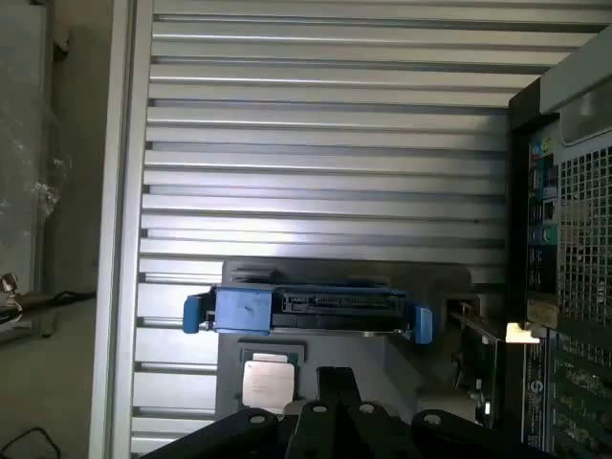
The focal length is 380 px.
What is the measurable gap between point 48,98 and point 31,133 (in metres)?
0.142

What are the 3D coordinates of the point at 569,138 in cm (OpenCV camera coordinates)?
(18.6, -6.8, 26.2)

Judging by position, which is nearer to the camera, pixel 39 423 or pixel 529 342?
pixel 529 342

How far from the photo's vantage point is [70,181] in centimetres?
121.0

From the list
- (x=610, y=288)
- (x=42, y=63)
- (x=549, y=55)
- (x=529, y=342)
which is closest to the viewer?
(x=610, y=288)

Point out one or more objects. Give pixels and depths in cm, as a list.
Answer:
- small square silver chip [269,382]: 30.4 cm

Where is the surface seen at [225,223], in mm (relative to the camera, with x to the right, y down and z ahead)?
(-71, -9, 334)

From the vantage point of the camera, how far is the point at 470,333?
10.45 inches

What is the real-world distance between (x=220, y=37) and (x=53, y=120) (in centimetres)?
101.3

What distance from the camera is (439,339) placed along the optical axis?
297 mm

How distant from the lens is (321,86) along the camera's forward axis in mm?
337

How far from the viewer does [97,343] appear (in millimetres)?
330

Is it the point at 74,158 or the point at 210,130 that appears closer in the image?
the point at 210,130

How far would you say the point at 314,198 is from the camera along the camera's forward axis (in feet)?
1.090

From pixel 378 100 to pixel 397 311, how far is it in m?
0.223

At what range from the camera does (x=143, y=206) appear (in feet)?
1.106

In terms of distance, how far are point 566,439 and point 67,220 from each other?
134.7 cm

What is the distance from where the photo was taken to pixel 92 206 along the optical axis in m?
1.197
